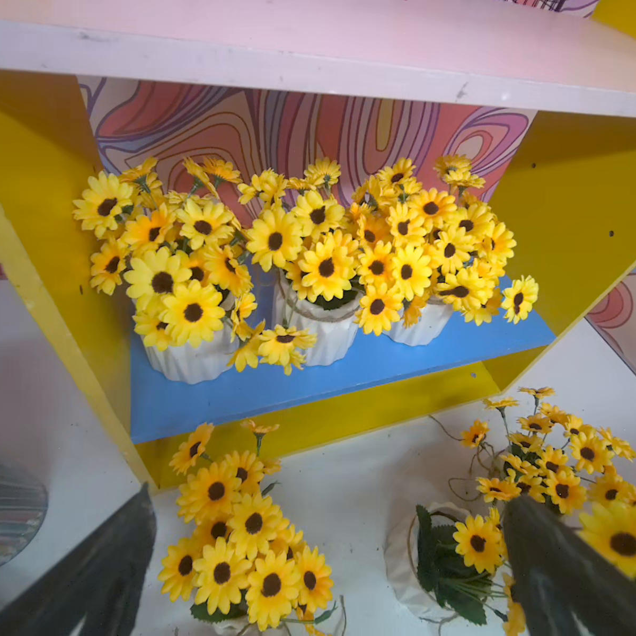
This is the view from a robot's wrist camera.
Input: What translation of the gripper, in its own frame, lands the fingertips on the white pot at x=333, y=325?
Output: The hand-frame displacement from the fingertips to the white pot at x=333, y=325 is 0.6 cm to the right, 6.6 cm down and 21.8 cm forward.
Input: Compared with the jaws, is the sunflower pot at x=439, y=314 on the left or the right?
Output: That's right.
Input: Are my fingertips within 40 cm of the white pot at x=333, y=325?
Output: yes
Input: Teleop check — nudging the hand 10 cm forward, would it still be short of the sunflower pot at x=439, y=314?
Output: yes
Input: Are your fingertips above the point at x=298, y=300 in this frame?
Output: No.
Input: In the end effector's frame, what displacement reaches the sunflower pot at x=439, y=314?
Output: The gripper should go 11.7 cm to the right, 8.0 cm down and 26.6 cm forward.
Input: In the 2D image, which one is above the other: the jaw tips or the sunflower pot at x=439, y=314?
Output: In the 2D image, the sunflower pot at x=439, y=314 is above the jaw tips.
